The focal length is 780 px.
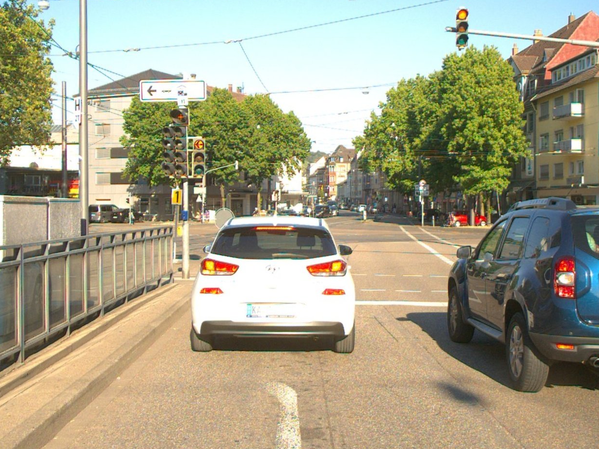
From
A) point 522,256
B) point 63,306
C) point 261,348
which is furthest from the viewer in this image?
point 261,348

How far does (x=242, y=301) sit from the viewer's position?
8540 millimetres

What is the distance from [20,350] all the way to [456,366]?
13.6 feet

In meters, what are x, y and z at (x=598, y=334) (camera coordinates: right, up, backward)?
(2.40, -0.85, -6.28)

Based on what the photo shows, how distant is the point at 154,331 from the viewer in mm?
9215

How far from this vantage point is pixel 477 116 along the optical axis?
6665 centimetres

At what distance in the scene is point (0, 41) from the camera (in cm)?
4436

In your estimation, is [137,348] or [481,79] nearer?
[137,348]

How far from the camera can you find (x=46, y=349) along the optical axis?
290 inches

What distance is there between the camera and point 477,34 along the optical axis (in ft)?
59.4

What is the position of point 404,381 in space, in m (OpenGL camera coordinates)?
(0.97, -1.38, -7.23)

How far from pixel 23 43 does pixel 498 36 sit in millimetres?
34543

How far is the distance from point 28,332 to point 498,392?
4.18 m

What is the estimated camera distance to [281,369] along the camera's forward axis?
7668mm

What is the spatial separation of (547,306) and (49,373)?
4172mm

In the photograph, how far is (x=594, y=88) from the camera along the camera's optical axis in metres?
60.2

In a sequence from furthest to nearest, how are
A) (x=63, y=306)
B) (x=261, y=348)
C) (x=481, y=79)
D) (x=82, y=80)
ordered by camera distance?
(x=481, y=79), (x=82, y=80), (x=261, y=348), (x=63, y=306)

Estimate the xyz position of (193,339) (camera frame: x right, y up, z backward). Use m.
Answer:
(-1.28, -1.33, -9.47)

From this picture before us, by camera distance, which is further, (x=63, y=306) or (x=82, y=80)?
(x=82, y=80)

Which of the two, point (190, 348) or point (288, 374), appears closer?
point (288, 374)

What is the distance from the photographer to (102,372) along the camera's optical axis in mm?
6888

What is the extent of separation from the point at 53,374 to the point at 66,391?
75 cm

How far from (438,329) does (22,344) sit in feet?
18.5
